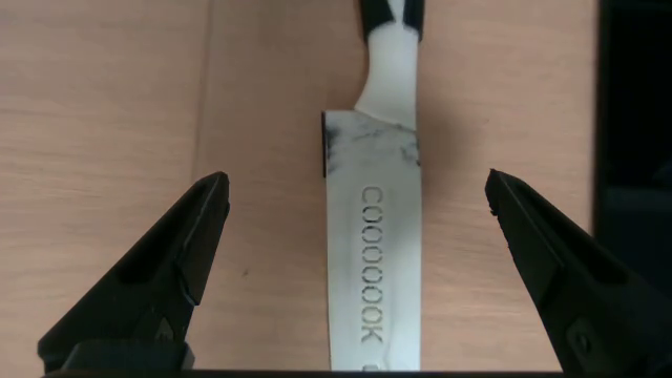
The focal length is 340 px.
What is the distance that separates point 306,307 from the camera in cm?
17.5

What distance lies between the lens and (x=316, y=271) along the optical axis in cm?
17.7

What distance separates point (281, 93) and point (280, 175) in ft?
0.148

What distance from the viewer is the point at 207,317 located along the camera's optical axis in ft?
0.566

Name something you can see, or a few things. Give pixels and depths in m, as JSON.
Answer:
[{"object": "knife", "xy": [374, 210], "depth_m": 0.168}]

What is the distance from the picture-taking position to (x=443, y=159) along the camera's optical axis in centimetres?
18.5

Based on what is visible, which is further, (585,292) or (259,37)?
(259,37)

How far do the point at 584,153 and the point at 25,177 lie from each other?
30.1 cm

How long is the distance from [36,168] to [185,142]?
0.255 feet

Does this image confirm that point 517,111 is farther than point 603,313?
Yes

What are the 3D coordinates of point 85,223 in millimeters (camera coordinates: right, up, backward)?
(-128, -17, -175)

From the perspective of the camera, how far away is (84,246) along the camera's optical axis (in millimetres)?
174

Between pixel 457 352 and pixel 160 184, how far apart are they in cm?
17.8

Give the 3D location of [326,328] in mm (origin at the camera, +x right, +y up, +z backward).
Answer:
(-4, -71, -174)

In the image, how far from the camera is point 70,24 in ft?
0.603

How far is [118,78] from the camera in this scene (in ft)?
0.601

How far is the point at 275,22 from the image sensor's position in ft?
0.623
